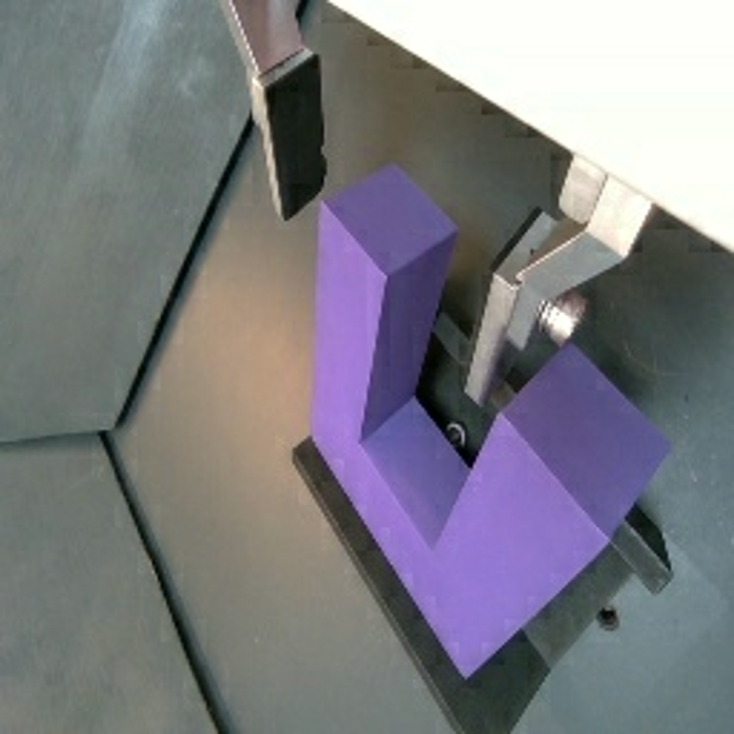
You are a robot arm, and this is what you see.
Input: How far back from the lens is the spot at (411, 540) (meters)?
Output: approximately 0.163 m
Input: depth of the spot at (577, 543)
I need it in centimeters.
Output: approximately 9.8 cm
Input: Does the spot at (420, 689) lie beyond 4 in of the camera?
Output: yes
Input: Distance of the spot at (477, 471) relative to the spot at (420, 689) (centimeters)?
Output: approximately 13.0 cm
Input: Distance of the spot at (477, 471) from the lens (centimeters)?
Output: approximately 11.8 cm
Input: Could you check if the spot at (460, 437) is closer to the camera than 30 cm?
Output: yes
